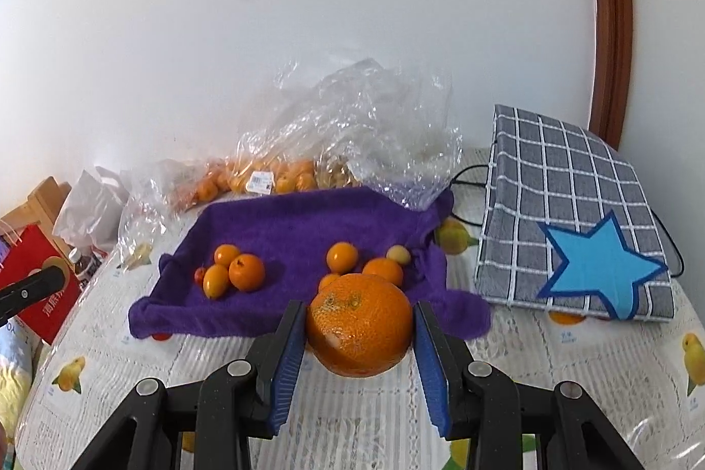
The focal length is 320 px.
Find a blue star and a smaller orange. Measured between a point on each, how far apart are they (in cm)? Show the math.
Blue star: pixel (597, 263), depth ~ 26.0 cm
Smaller orange: pixel (247, 270), depth ~ 32.9 cm
Offset in the image plane ~ 37.5 cm
Depth offset = 32.9 - 26.0 = 6.9 cm
Distance = sqrt(offset in the image plane**2 + depth offset**2) = sqrt(37.5**2 + 6.9**2) = 38.1 cm
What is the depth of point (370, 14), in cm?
42.1
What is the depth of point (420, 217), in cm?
35.6
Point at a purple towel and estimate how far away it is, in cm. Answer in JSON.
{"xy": [289, 230], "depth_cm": 42.4}
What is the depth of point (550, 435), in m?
0.057
